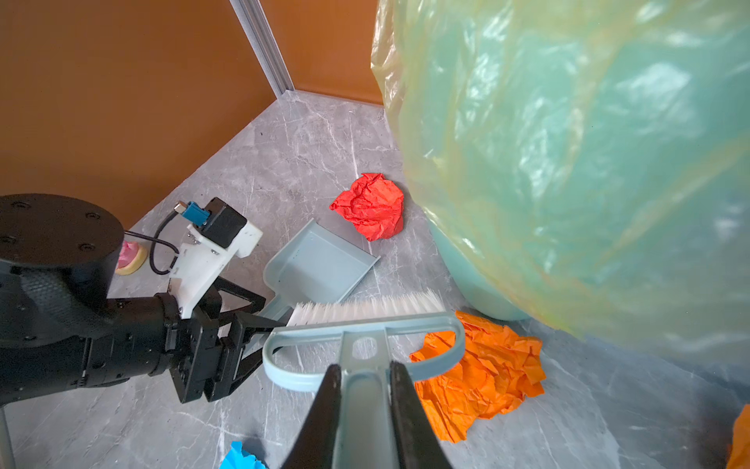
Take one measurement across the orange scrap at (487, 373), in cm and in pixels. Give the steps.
Real size ≈ 10.8 cm
Opposite edges: (450, 440), (512, 330)
Size in the image = √((512 - 450)² + (440 - 330)²) = 126 px
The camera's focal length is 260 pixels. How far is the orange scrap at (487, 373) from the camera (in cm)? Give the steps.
Distance from the camera = focal length · real size / size in the image = 260 · 10.8 / 126 = 22.3 cm
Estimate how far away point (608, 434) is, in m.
0.215
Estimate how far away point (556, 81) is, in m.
0.063
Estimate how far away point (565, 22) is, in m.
0.063
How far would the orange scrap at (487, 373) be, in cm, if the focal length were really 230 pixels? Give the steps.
Distance from the camera = focal length · real size / size in the image = 230 · 10.8 / 126 = 19.7 cm
